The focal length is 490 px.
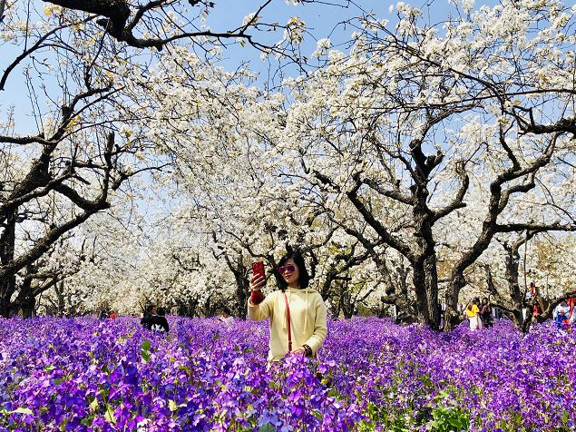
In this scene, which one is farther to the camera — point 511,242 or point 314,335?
point 511,242

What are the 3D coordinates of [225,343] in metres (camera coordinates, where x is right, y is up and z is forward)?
(-0.95, -1.94, 7.43)

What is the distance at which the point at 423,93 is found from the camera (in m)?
6.91

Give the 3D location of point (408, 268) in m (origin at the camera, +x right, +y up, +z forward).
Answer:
(5.88, -2.54, 23.50)

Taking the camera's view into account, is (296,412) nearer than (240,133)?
Yes

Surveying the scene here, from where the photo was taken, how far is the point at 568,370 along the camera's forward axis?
227 inches

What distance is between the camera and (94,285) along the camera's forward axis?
143ft

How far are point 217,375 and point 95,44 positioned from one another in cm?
500

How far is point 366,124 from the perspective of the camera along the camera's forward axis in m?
5.92

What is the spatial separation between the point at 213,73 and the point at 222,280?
31441 millimetres

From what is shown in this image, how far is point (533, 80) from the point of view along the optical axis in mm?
5808

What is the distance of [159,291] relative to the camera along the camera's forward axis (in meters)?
46.8

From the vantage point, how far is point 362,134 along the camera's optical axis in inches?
226

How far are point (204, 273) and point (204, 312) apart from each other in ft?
40.9

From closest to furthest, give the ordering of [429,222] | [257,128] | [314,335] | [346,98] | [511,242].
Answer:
1. [314,335]
2. [346,98]
3. [257,128]
4. [429,222]
5. [511,242]

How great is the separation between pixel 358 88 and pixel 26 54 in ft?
12.6

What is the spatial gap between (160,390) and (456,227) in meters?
23.2

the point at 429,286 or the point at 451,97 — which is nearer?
the point at 451,97

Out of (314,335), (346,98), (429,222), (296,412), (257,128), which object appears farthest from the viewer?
(429,222)

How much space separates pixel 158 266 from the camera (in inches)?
1710

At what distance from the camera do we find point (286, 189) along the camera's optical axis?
537 inches

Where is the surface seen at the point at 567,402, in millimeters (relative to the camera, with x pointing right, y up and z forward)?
(2758, -1840, 4709)

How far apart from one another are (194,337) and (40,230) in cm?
2289
